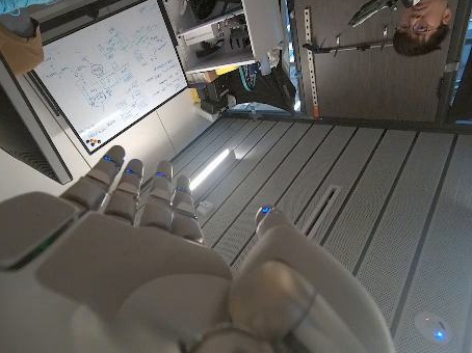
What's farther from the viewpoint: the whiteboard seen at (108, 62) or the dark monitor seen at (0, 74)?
the whiteboard
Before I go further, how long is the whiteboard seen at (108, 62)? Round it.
approx. 42 inches
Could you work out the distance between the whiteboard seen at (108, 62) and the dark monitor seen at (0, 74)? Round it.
approx. 63 inches
